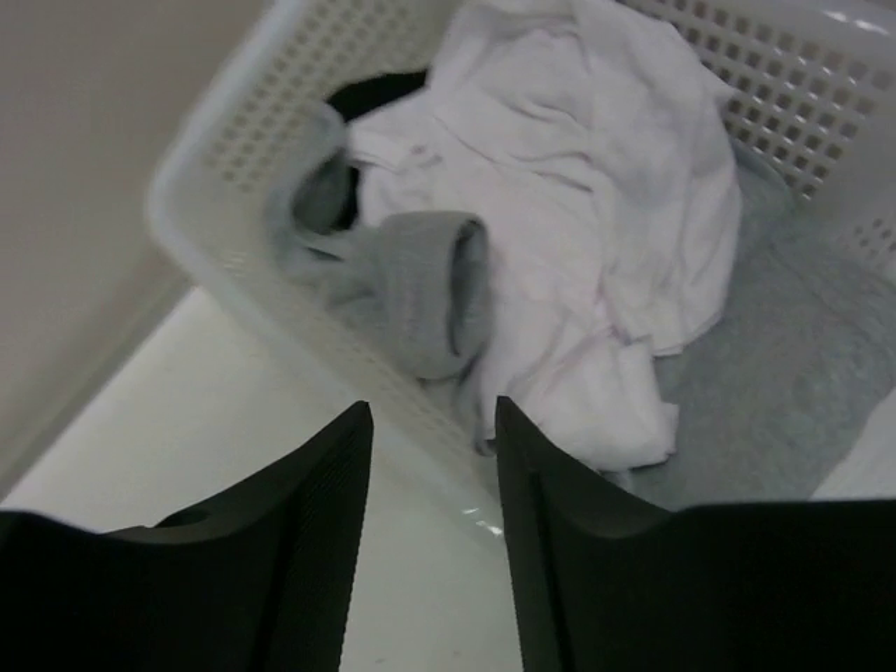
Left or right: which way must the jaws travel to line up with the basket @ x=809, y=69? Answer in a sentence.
To reach the basket, the hand has to go right.
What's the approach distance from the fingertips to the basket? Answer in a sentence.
The gripper's remaining advance to be level with the basket is 6.3 inches.
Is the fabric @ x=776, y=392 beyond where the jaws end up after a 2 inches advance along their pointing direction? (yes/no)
Yes.
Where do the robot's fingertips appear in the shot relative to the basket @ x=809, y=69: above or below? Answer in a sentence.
In the shot, the robot's fingertips are below the basket @ x=809, y=69.
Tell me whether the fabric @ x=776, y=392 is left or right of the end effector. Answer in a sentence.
From the hand's current position, the fabric @ x=776, y=392 is to the right.
